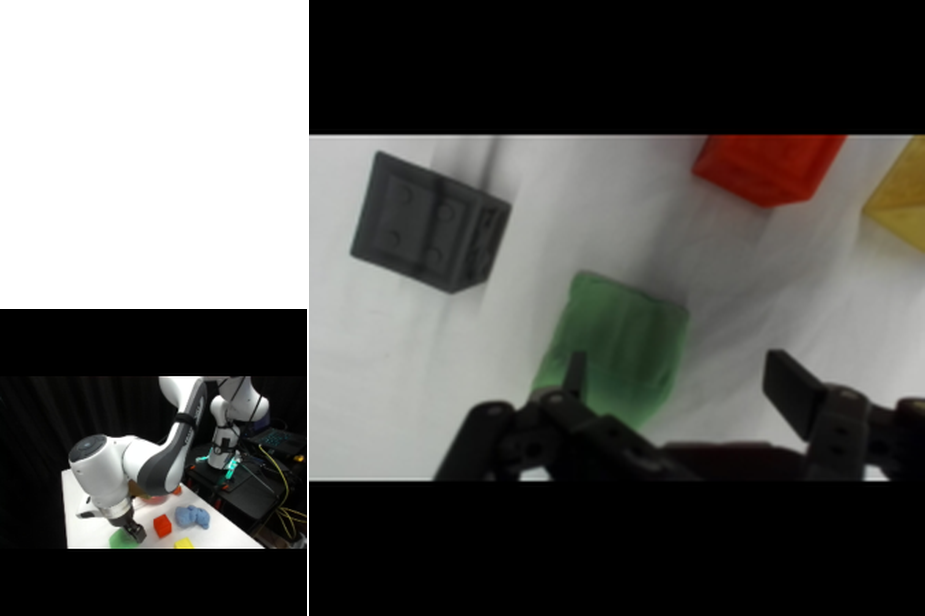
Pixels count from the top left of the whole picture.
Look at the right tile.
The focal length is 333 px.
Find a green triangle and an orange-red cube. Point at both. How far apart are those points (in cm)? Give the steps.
Green triangle: at (618, 345), depth ≈ 19.7 cm
Orange-red cube: at (764, 163), depth ≈ 16.6 cm
Difference in the image plane ≈ 11.9 cm
Depth difference = 19.7 - 16.6 = 3.1 cm
Distance = √(difference in the image plane² + depth difference²) = √(11.9² + 3.1²) = 12.3 cm
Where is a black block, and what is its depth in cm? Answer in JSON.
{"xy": [425, 224], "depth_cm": 17.2}
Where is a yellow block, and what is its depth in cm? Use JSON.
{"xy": [904, 207], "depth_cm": 19.0}
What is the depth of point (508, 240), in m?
0.220
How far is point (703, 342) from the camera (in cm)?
23.7
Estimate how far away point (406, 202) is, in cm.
16.9
